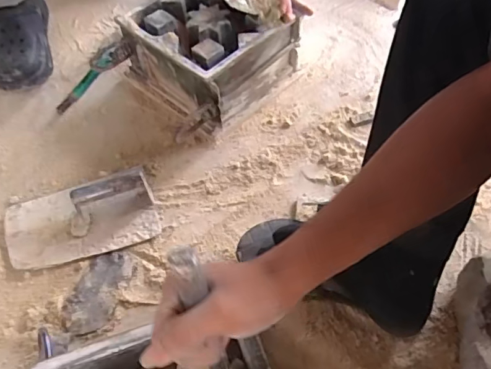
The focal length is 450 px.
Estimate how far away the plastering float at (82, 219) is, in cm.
68.0
